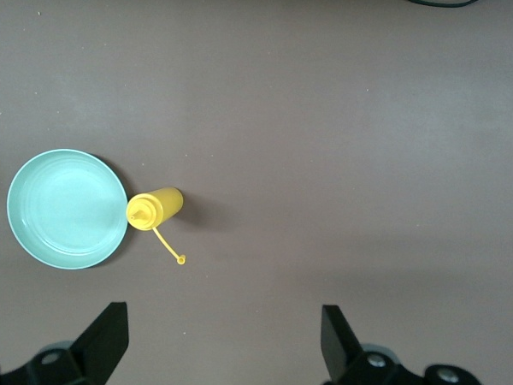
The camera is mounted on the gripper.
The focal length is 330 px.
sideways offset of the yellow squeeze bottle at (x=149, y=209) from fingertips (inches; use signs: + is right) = -4.4
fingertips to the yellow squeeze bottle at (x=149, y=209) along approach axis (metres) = 0.253
